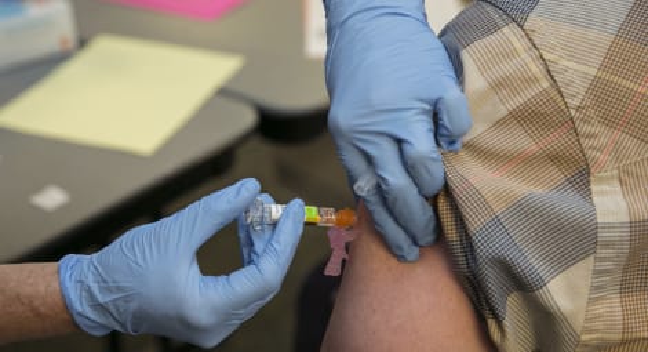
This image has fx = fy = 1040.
[request] How far off is the surface at (276, 260) from whoever took this picture?
[reply] about 27.3 inches
[request] Depth of the syringe from the viewer?
[reply] about 28.2 inches
[request] How far does the syringe located at (309, 218) sit from the surface at (276, 260)?
[reply] about 1.6 inches
